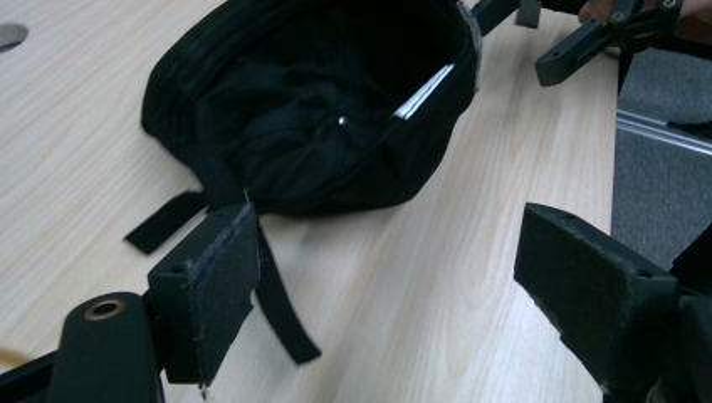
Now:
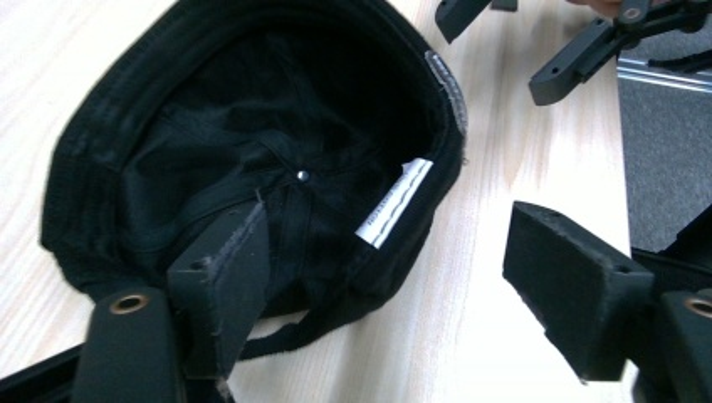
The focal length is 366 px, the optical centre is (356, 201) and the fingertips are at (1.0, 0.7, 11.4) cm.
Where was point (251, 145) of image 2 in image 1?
[305, 89]
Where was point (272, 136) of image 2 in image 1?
[323, 86]
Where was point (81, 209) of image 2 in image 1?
[170, 114]
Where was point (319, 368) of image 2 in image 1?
[337, 263]
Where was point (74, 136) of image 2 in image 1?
[168, 65]
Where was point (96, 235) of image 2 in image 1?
[176, 130]
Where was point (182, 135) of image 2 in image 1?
[246, 82]
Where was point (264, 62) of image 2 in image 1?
[323, 34]
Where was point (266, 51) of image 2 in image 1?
[326, 25]
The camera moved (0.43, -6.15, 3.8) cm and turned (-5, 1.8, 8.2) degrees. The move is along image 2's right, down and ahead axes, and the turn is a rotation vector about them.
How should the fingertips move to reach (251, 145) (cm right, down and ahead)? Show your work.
Same point in image 1: (305, 89)
Lens distortion: small
With the camera's turn undone = (305, 89) rotated by (5, -1.8, -8.2) degrees = (273, 62)
Disparity in y = 62 - 145 = -83 px
Pixels from centre = 62 - 201 = -139 px
Depth = (focal length * move down - pixels from centre * move ahead) / disparity = (366 * (-6.15) - (-139) * 3.8) / (-83) = (-2250.9 - (-528.2)) / (-83) = -1722.7 / (-83) = 20.8 cm
Right of the camera = (x - centre x) * depth / focal length = (251 - 356) * 20.8 / 366 = -6.0 cm
Down from the camera = (y - centre y) * depth / focal length = (145 - 201) * 20.8 / 366 = -3.2 cm
From the fingertips = (right, down, depth) - fingertips = (-6.0, -3.2, 20.8) - (1.0, 0.7, 11.4) = (-7.0, -3.9, 9.4) cm
If I closed now, would that point be between the fingertips? no
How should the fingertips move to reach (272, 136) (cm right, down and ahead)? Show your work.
Same point in image 1: (323, 86)
Lens distortion: small
With the camera's turn undone = (323, 86) rotated by (5, -1.8, -8.2) degrees = (291, 56)
Disparity in y = 56 - 136 = -80 px
Pixels from centre = 56 - 201 = -145 px
Depth = (focal length * move down - pixels from centre * move ahead) / disparity = (366 * (-6.15) - (-145) * 3.8) / (-80) = (-2250.9 - (-551)) / (-80) = -1699.9 / (-80) = 21.2 cm
Right of the camera = (x - centre x) * depth / focal length = (272 - 356) * 21.2 / 366 = -4.9 cm
Down from the camera = (y - centre y) * depth / focal length = (136 - 201) * 21.2 / 366 = -3.8 cm
From the fingertips = (right, down, depth) - fingertips = (-4.9, -3.8, 21.2) - (1.0, 0.7, 11.4) = (-5.9, -4.5, 9.8) cm
If I closed now, would that point be between the fingertips? no
